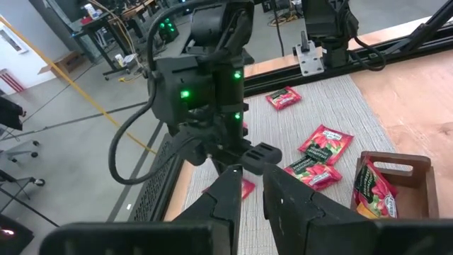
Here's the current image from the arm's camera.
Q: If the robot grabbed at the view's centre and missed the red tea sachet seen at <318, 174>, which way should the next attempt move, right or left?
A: Right.
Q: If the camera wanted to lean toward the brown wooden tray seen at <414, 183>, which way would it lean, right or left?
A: Right.
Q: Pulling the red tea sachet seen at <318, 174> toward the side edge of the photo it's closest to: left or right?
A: Right.
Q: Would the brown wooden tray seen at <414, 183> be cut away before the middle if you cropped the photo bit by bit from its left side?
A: No.
